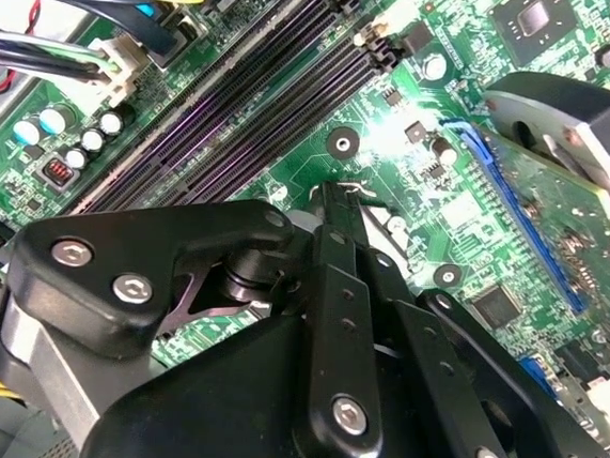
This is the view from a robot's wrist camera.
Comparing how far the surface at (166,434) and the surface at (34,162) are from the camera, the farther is the surface at (34,162).
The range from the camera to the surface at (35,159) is 0.15 m.
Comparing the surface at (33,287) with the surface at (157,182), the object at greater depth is the surface at (157,182).
